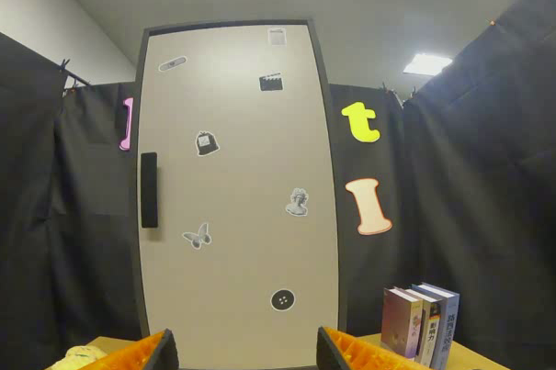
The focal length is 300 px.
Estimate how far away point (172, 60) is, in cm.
53.0
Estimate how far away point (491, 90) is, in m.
0.759
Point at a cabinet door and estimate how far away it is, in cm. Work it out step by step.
Location: (238, 199)
Endpoints: (137, 204), (335, 196)
Span in pixels = √((335 - 137)² + (204 - 196)²) = 198 px
Actual span ≈ 33.3 cm
Depth = focal length · actual span / span in pixels = 300 · 33.3 / 198 = 50.5 cm
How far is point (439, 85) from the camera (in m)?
1.093
